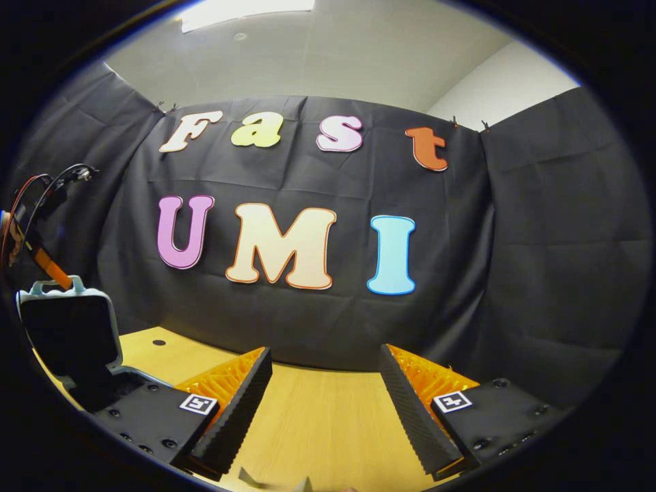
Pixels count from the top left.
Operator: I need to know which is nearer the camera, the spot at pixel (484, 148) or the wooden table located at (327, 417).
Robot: the wooden table located at (327, 417)
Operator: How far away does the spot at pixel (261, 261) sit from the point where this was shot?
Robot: 69.9 centimetres
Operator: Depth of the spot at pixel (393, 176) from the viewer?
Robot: 78.0 centimetres
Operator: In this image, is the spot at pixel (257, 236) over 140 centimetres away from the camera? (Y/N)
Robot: N
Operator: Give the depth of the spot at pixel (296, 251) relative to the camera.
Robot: 71.2 centimetres
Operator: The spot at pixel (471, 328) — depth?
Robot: 69.6 centimetres
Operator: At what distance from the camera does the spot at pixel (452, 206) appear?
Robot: 75.9 centimetres
